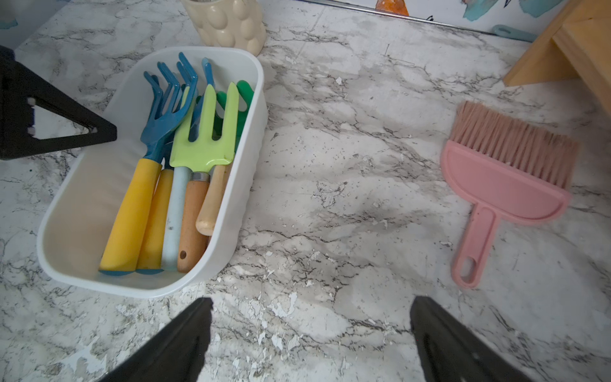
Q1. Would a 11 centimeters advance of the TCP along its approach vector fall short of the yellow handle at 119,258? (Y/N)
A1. N.

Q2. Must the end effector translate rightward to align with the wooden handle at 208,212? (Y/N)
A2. N.

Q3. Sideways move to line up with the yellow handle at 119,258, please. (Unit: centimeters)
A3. About 15.6 centimeters left, I think.

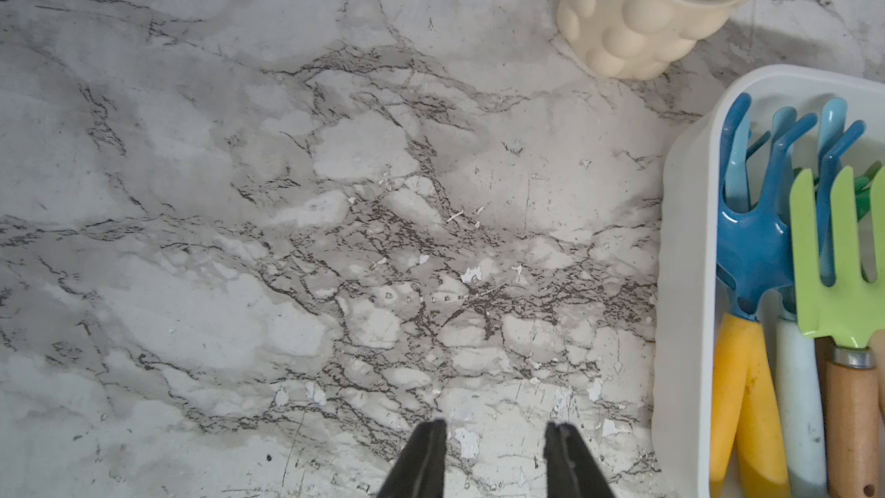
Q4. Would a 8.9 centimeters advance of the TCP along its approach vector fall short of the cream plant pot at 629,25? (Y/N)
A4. Y.

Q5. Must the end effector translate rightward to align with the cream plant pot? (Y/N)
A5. Y.

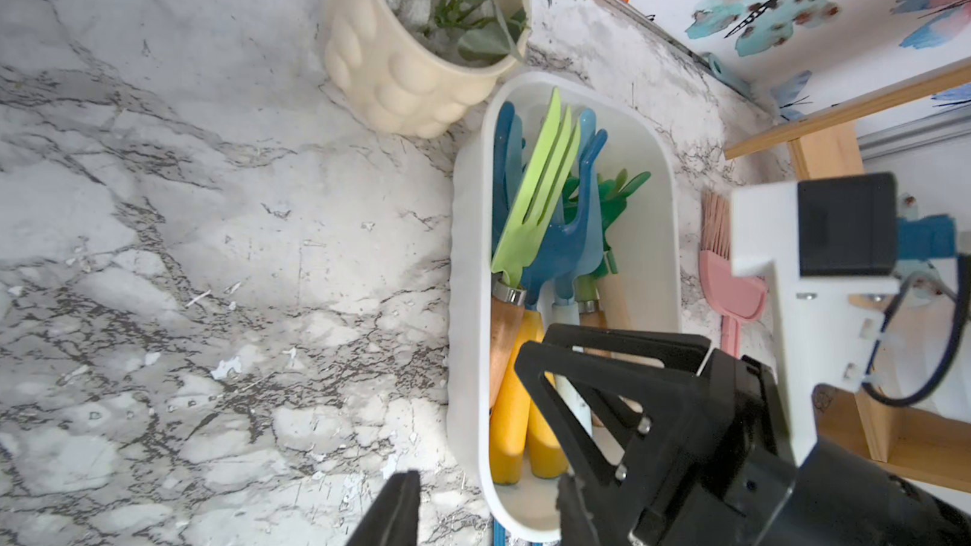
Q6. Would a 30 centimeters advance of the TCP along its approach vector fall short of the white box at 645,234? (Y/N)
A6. N.

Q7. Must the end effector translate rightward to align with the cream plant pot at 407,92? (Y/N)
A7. N.

